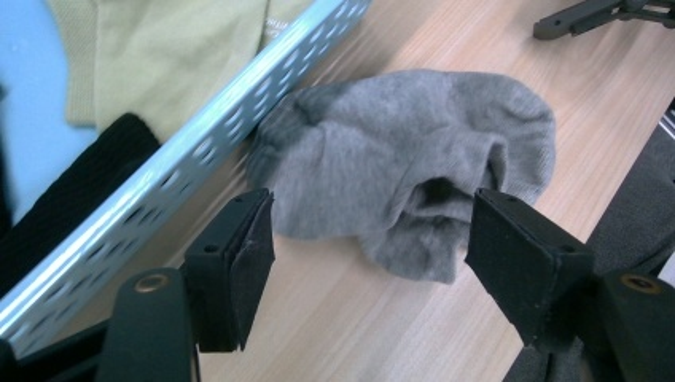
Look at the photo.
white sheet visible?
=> no
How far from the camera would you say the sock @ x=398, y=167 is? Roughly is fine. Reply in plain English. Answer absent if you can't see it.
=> The depth of the sock @ x=398, y=167 is 153 mm.
